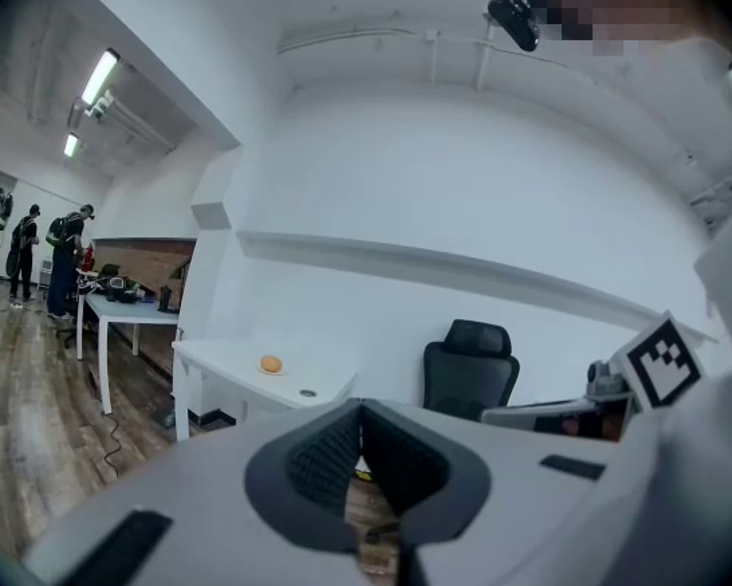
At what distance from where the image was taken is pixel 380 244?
43.47 inches

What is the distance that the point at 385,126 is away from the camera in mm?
1192

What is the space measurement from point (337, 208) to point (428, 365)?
1023 mm

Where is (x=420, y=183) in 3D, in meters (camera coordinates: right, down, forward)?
(0.317, -0.644, 1.084)

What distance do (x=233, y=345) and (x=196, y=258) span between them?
829 mm

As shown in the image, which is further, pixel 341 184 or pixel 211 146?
pixel 211 146

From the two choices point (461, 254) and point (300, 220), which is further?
point (300, 220)

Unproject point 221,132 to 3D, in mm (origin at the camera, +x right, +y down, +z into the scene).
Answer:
(-1013, -1154, 1033)

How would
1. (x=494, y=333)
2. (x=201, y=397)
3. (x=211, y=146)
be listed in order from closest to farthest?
(x=494, y=333) < (x=201, y=397) < (x=211, y=146)

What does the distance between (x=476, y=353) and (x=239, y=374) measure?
1.10 metres

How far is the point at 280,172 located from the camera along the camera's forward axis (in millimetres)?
1269

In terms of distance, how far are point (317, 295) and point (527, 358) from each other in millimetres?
1352

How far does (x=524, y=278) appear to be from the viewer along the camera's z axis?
1045 mm

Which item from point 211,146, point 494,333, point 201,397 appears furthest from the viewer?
point 211,146

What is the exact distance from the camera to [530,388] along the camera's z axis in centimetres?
95.8

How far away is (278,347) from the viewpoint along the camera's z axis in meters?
1.19

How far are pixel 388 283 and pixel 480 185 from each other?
2.654 feet

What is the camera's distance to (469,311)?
1092 mm

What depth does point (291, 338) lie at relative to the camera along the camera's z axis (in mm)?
1232

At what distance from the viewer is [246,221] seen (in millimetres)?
1250

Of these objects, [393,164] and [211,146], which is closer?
[393,164]

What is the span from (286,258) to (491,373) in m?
1.42

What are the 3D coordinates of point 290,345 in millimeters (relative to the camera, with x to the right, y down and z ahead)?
(-486, 335, 1227)
